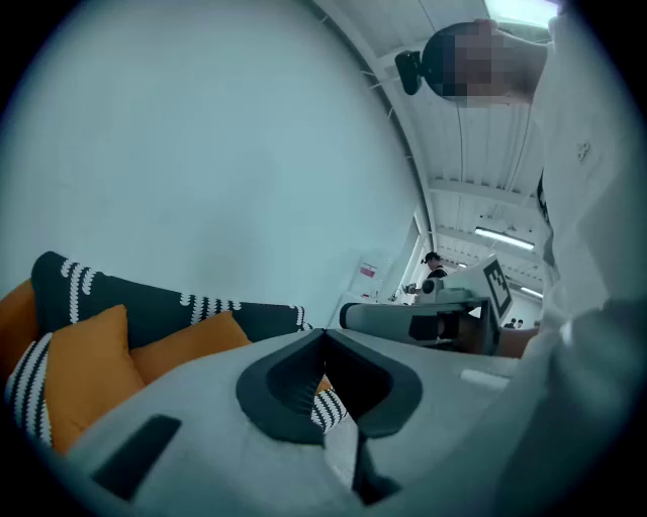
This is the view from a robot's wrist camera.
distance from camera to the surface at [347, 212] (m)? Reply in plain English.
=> From where the picture was taken, the surface at [347, 212] is about 1.222 m away.
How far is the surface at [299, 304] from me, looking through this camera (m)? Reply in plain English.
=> In camera coordinates, the surface at [299, 304] has a depth of 1.127 m.
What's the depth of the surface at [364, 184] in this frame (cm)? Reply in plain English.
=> The surface at [364, 184] lies at roughly 128.7 cm from the camera.
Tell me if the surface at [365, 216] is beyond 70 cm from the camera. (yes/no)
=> yes
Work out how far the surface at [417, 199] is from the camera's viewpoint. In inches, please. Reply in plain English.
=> The distance from the camera to the surface at [417, 199] is 94.2 in.
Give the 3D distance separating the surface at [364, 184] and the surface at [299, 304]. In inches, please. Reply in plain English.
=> Taking depth into account, the surface at [364, 184] and the surface at [299, 304] are 46.2 in apart.
